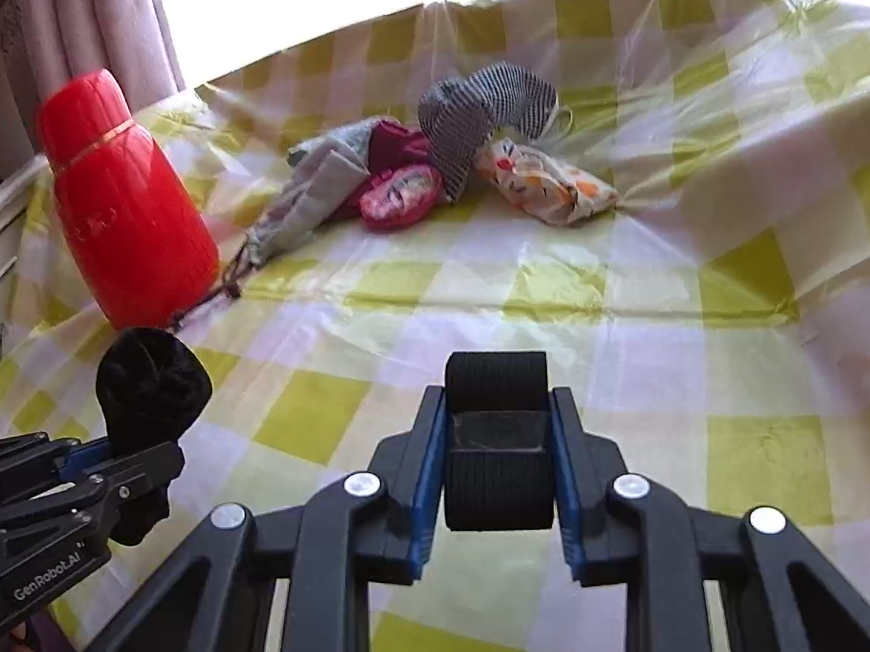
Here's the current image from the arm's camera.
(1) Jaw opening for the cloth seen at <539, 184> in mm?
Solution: 47
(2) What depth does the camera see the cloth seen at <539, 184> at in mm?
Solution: 333
